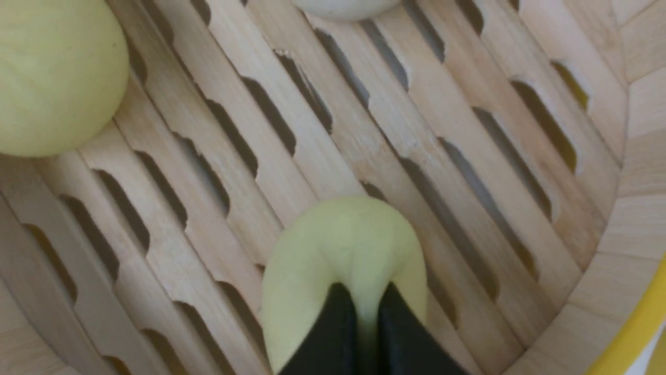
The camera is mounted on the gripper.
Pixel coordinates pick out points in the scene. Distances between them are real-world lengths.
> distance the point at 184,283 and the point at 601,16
163 mm
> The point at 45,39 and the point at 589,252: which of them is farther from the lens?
The point at 589,252
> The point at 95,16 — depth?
139 mm
